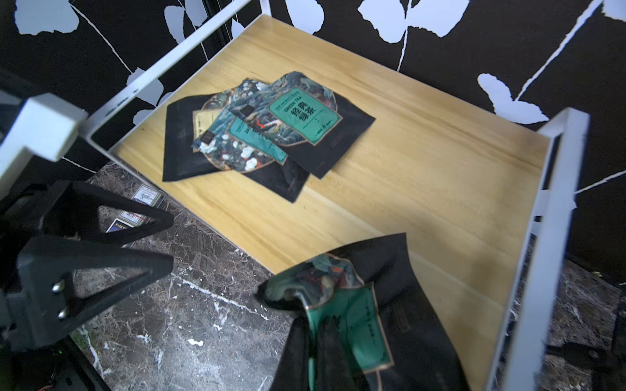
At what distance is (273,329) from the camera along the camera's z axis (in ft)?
1.38

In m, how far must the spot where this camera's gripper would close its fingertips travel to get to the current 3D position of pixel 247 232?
0.07

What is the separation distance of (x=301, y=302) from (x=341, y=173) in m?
0.10

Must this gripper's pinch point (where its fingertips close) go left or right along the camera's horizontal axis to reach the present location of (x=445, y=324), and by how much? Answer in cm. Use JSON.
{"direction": "right", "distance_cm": 7.8}

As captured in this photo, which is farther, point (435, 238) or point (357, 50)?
point (357, 50)

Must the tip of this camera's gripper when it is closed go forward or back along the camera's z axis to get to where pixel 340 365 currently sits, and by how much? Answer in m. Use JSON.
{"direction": "back", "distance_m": 0.030}

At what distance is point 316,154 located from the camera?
159 mm

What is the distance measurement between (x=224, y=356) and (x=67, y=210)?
0.35 metres

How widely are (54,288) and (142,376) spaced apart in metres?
0.39

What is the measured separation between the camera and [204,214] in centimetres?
15.2

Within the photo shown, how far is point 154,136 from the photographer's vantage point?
177 mm

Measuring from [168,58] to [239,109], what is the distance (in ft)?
0.24

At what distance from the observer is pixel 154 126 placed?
0.18 m

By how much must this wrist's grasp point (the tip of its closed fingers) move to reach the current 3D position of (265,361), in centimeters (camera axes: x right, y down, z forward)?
(-8.3, 22.4, 30.8)

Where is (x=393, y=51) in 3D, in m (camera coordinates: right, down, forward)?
(0.157, -0.261, 0.412)

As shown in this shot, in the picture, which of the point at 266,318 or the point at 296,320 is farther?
the point at 266,318

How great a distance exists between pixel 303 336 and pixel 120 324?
53.9cm

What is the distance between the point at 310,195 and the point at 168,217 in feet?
0.55

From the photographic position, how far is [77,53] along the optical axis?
45.0 cm

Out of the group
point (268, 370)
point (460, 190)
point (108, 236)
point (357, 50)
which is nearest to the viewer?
point (460, 190)

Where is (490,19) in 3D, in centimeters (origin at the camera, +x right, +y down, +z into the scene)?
(24.9, -23.4, 30.2)

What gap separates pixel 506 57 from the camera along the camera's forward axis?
1.052 ft

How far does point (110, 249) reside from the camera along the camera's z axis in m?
0.15

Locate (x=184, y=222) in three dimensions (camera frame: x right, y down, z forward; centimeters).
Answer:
(-28.9, 4.7, 50.3)

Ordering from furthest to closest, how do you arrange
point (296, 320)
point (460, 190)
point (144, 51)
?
point (144, 51) > point (460, 190) > point (296, 320)

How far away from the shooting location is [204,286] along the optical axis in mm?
452

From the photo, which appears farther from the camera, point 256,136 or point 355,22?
point 355,22
